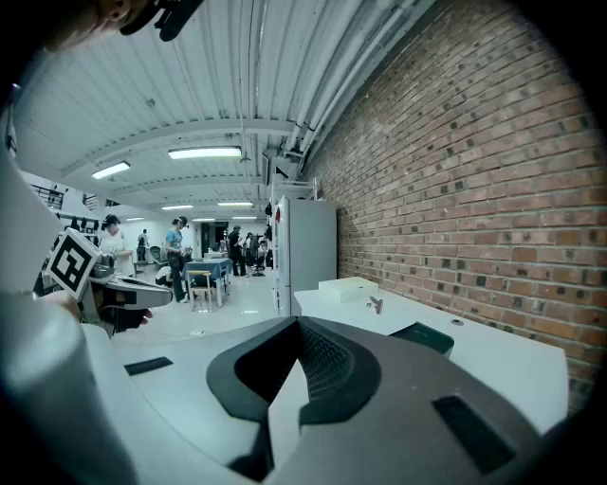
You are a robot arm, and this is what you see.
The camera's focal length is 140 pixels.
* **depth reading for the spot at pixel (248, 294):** 2.81 metres.
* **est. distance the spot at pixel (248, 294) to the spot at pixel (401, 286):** 2.79 metres.
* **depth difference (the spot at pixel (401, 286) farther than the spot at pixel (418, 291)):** 0.12 metres.
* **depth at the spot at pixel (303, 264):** 1.34 metres.
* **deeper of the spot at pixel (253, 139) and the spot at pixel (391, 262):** The spot at pixel (253, 139).
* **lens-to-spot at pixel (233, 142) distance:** 2.02 metres.
